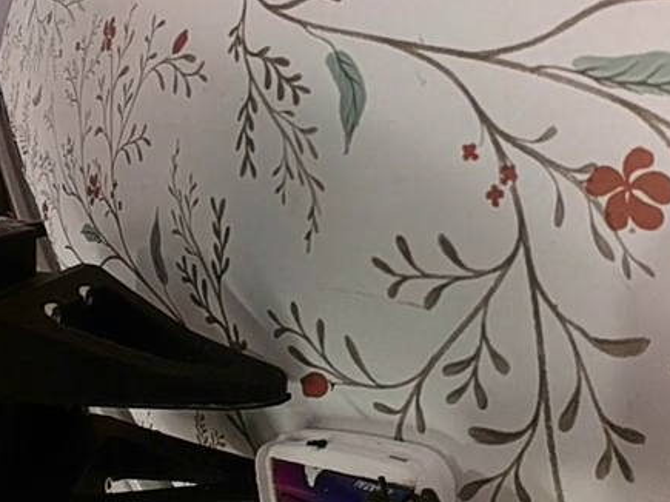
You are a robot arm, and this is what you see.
How far away does the spot at pixel (167, 5) sit from the point where this was shot? Answer in a sentence.
=> The distance between the lens and the spot at pixel (167, 5) is 191 millimeters.
How far away does the spot at pixel (196, 438) sit from the point where this was shot? Answer in a sentence.
=> The distance between the lens and the spot at pixel (196, 438) is 181 millimeters.
How far away does the spot at pixel (428, 391) sit from the point where this was shot? Answer in a sentence.
=> The distance between the lens and the spot at pixel (428, 391) is 112 millimeters.
How far away does the spot at pixel (566, 371) sit from the point where this was shot? Answer in a sentence.
=> The distance between the lens and the spot at pixel (566, 371) is 90 millimeters.
How far away does the spot at pixel (472, 287) sit from the point where this was shot? Answer in a sentence.
=> The distance between the lens and the spot at pixel (472, 287) is 104 millimeters.
How far away does the spot at pixel (205, 364) sit from the point where this was shot? Answer in a sentence.
=> The distance between the lens and the spot at pixel (205, 364) is 139 millimeters.
Checking: how far is the spot at pixel (125, 82) from my camera right now? Answer in a sentence.
=> From the lens, the spot at pixel (125, 82) is about 215 millimeters away.
How far is the spot at pixel (205, 364) located from the spot at pixel (167, 5)? Answer in a sentence.
=> As the crow flies, the spot at pixel (205, 364) to the spot at pixel (167, 5) is 143 millimeters.
